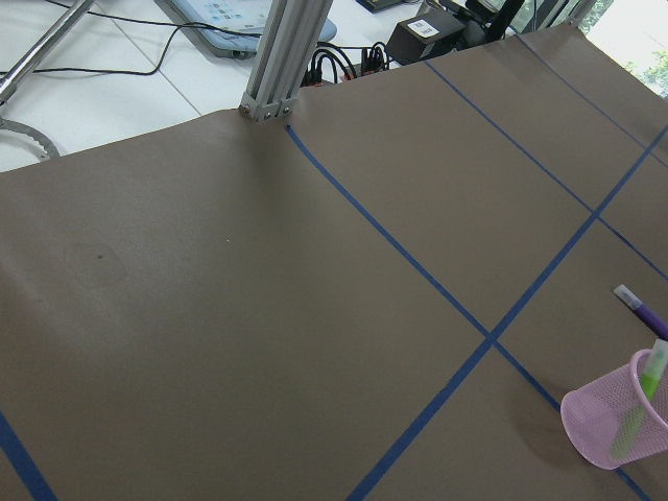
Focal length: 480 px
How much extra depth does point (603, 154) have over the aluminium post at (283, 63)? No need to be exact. 397 mm
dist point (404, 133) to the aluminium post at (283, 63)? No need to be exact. 235 mm
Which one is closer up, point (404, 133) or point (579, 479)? Point (579, 479)
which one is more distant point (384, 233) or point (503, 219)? Point (503, 219)
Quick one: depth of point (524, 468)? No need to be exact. 454 mm
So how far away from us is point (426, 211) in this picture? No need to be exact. 623 mm
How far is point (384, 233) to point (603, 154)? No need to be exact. 616 mm
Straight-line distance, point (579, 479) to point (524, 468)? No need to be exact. 66 mm
